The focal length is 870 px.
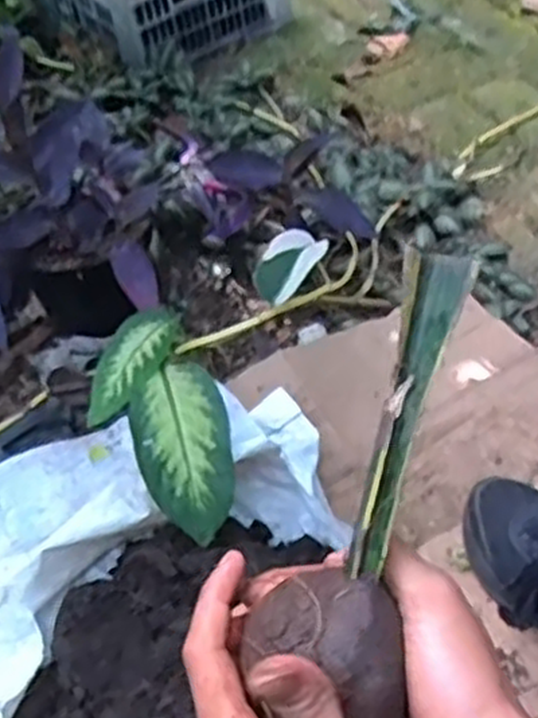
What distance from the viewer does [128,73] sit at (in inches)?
53.39

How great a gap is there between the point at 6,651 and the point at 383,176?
2.317 ft

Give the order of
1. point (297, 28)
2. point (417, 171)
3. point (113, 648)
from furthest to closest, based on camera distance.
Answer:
point (297, 28) → point (417, 171) → point (113, 648)

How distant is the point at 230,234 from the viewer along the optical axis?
41.77 inches

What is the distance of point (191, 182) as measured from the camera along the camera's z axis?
3.068 ft

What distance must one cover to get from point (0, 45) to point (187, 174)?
0.219 metres

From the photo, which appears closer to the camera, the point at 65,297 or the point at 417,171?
the point at 65,297

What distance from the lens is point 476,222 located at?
41.51 inches

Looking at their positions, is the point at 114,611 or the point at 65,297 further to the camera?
the point at 65,297

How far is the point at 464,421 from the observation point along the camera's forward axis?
84.1 centimetres

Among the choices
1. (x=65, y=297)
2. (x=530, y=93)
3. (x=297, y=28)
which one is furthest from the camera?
(x=297, y=28)

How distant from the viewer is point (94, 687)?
2.137 feet

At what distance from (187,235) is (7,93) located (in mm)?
275

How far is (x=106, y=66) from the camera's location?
1.376 m

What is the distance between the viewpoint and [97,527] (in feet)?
2.338

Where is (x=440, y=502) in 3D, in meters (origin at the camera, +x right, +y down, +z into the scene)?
(0.161, 0.135, 0.805)

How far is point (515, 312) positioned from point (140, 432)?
1.529 feet

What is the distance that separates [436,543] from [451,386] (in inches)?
7.21

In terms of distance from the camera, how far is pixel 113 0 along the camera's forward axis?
1331mm

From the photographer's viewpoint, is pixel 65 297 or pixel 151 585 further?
pixel 65 297

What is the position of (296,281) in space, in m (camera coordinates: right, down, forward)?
(0.025, -0.068, 0.780)

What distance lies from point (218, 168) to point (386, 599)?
26.49 inches

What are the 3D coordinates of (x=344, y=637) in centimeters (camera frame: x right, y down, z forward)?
(2.7, 9.9, 30.3)
